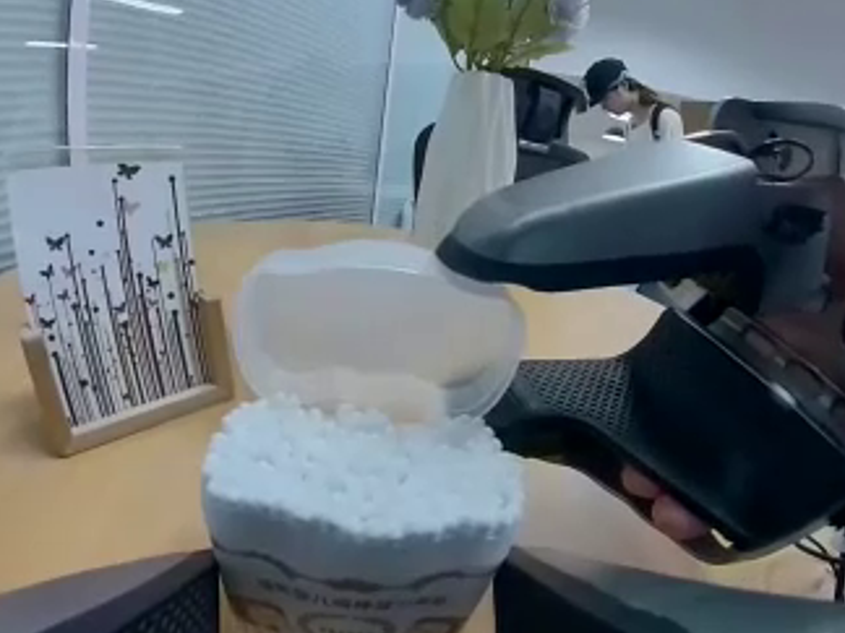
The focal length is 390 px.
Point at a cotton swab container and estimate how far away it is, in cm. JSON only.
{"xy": [363, 504], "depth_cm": 6.6}
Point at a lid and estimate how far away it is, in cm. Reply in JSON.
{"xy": [371, 324], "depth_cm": 8.6}
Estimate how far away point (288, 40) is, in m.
0.86
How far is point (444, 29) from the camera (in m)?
0.23
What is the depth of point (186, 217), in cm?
19.9
